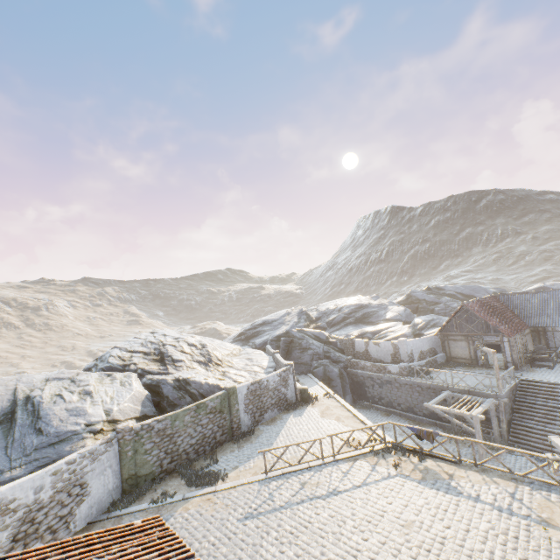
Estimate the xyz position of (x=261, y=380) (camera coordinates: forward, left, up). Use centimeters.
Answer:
(2006, 135, -718)

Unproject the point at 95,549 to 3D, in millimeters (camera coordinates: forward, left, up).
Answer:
(5988, 3939, -5773)

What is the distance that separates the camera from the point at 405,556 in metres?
8.73

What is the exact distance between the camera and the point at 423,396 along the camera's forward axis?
23625 mm

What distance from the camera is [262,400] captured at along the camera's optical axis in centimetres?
1984

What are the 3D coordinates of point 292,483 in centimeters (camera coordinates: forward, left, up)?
(1283, -58, -932)

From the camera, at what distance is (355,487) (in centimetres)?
1202

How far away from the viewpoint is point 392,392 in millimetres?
25969

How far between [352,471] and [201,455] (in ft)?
28.0

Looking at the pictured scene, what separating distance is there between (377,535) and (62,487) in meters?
12.3

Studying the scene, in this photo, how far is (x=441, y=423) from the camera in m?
22.2

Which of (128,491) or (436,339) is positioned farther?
(436,339)

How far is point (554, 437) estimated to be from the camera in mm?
8977

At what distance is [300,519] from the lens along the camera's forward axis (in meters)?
10.7

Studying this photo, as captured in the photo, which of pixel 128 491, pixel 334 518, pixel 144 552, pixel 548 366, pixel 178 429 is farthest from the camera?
pixel 548 366

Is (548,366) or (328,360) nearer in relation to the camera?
(548,366)

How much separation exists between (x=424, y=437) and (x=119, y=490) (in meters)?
14.8

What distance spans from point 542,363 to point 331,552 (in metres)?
25.6

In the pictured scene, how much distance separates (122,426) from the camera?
1366cm

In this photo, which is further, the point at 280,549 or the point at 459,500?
the point at 459,500

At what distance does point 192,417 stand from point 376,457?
1012cm

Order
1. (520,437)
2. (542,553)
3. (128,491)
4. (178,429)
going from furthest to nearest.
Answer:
1. (520,437)
2. (178,429)
3. (128,491)
4. (542,553)

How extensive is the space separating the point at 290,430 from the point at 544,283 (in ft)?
160
